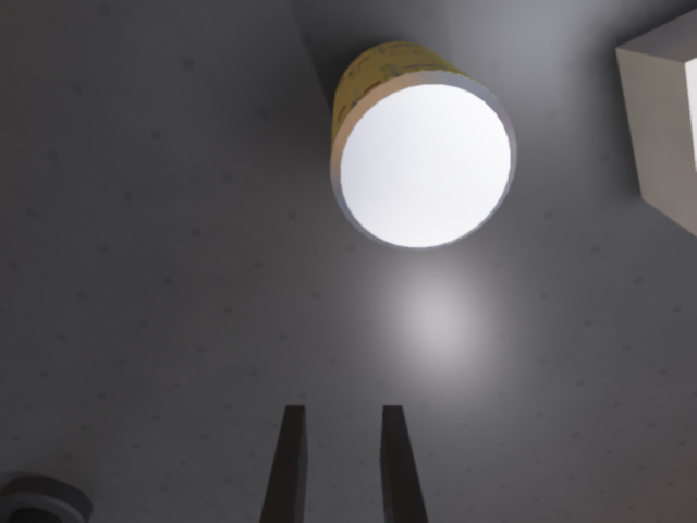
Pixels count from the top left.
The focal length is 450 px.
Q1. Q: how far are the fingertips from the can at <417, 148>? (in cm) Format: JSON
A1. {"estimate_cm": 10.6}

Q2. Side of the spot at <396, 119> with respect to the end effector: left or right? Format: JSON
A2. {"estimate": "right"}

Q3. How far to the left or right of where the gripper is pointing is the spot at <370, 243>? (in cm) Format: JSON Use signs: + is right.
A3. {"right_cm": 1.9}

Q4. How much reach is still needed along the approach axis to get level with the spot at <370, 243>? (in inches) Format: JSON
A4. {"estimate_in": 7.9}

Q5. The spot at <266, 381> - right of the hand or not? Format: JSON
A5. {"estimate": false}

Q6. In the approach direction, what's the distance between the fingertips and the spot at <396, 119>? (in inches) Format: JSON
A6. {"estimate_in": 3.5}

